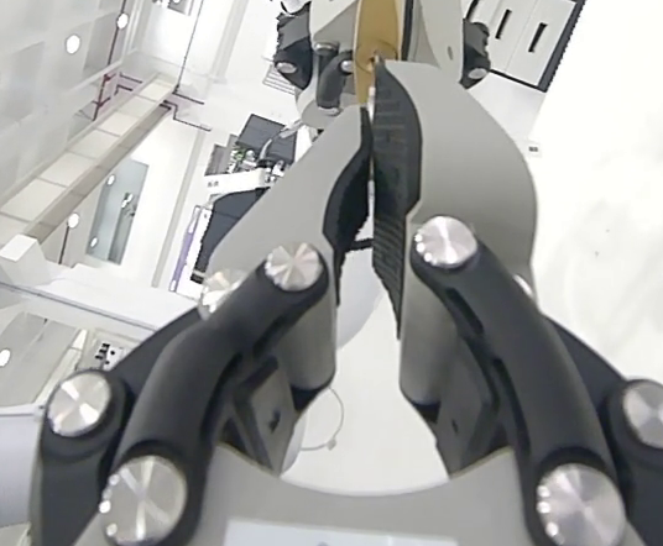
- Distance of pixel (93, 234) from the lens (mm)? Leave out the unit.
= 6283
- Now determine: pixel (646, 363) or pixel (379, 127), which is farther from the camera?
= pixel (646, 363)
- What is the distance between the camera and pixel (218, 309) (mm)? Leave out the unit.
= 86
